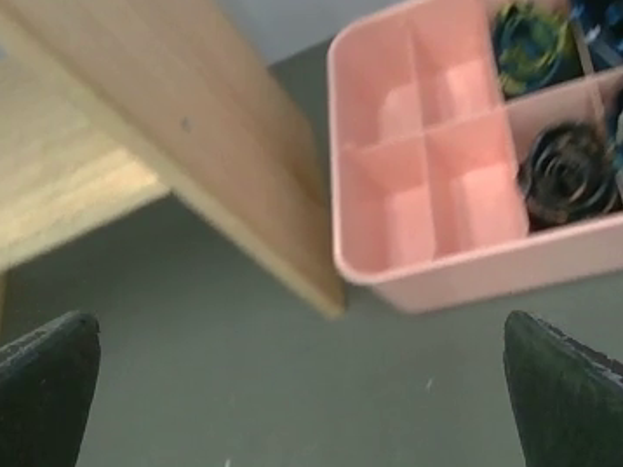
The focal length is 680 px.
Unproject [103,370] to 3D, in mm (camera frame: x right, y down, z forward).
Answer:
(-191, 125, 625)

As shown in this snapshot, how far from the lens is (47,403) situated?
0.12 m

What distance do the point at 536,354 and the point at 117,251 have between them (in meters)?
0.61

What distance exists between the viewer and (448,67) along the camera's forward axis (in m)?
0.59

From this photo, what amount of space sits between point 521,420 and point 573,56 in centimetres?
40.1

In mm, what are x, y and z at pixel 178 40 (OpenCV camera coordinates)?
(-83, -119, 423)

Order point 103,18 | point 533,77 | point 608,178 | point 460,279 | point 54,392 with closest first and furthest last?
point 54,392
point 103,18
point 608,178
point 460,279
point 533,77

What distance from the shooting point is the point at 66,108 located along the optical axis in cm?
45.1

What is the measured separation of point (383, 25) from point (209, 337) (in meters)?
0.30

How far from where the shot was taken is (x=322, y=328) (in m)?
0.54

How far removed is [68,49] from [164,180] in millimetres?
91

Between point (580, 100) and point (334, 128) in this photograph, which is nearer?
point (580, 100)

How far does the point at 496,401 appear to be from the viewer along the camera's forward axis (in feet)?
1.47

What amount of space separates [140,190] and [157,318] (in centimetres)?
26.5

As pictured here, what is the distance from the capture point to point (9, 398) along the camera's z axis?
0.345 feet

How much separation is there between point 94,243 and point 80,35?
42.3cm

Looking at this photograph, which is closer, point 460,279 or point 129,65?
point 129,65

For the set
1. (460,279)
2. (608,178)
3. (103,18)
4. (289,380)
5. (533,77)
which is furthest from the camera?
(289,380)

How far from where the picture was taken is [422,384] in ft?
1.57

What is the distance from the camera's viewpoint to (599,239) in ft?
1.32

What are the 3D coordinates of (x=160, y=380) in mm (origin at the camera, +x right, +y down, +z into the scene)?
(-130, 127, 588)

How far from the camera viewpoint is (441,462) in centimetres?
44.6
